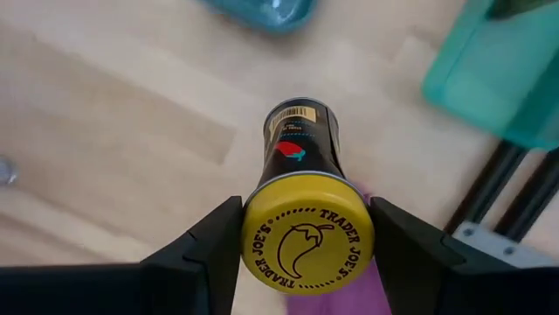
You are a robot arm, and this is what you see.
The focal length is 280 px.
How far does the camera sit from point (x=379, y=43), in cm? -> around 31.0 centimetres
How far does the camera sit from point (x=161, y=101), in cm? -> around 33.3 centimetres
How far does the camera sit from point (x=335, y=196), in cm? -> around 8.9 centimetres
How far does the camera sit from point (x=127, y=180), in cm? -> around 35.7 centimetres
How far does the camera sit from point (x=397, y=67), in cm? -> around 31.5 centimetres
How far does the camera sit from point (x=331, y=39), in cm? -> around 31.1 centimetres
